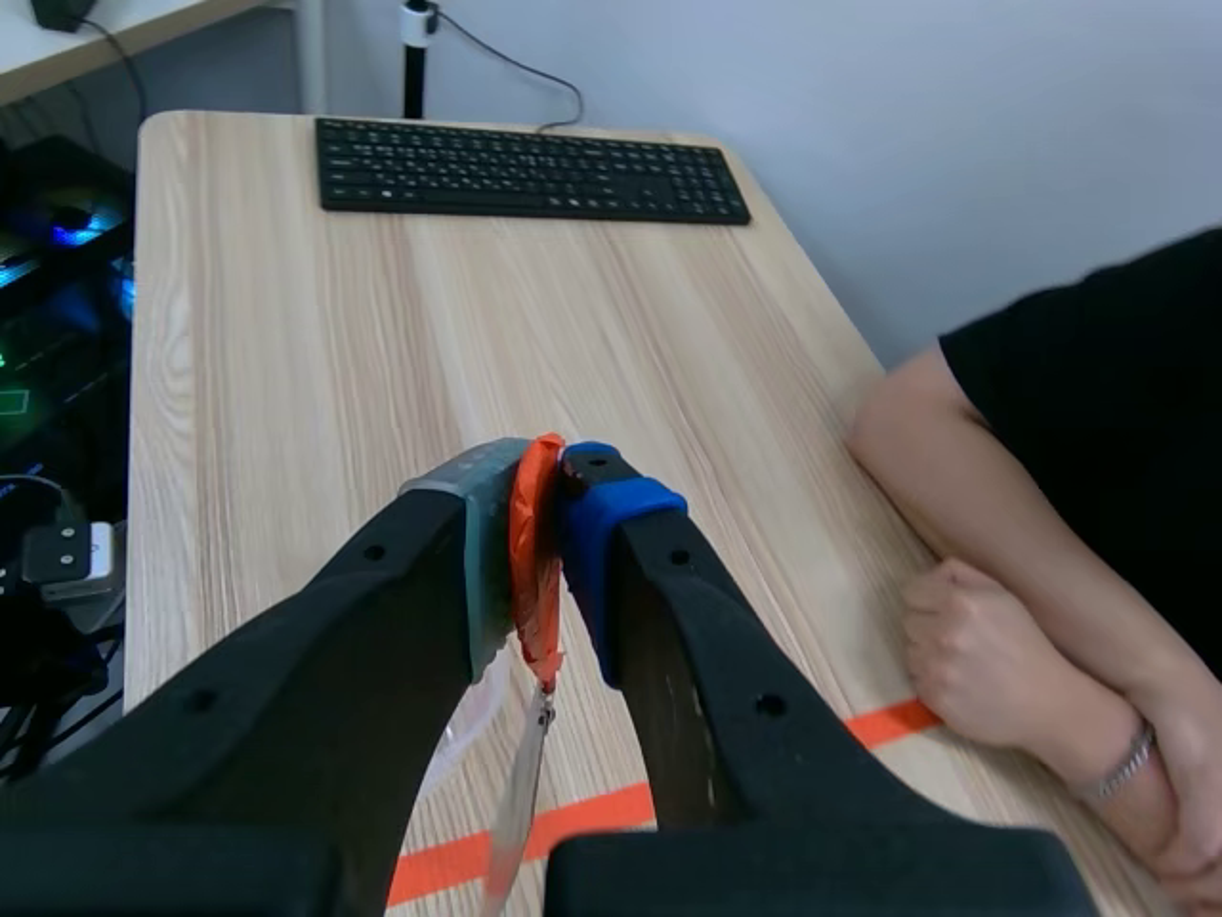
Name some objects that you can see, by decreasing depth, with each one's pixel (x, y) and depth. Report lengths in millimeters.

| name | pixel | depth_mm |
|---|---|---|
| black keyboard | [367, 167] | 651 |
| silver bracelet | [1142, 746] | 421 |
| orange tape strip | [438, 868] | 363 |

